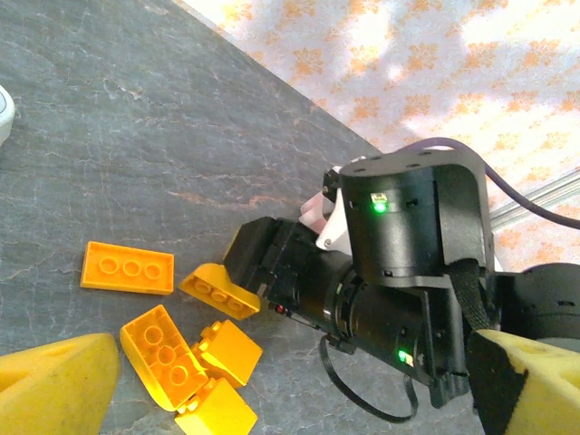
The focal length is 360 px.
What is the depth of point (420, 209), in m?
0.16
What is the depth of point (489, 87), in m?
0.63
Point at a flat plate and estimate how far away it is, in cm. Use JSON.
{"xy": [127, 267], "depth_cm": 26.4}
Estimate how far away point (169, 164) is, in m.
0.35
